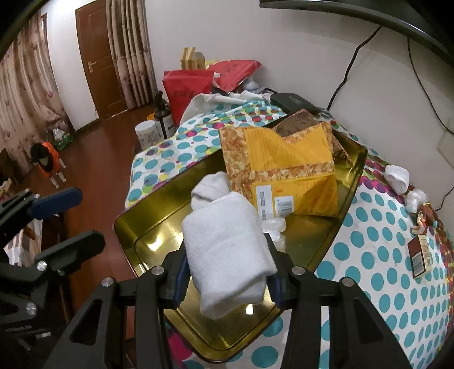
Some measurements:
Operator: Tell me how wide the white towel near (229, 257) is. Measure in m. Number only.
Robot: 0.040
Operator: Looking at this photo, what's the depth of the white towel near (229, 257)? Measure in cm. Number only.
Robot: 7.3
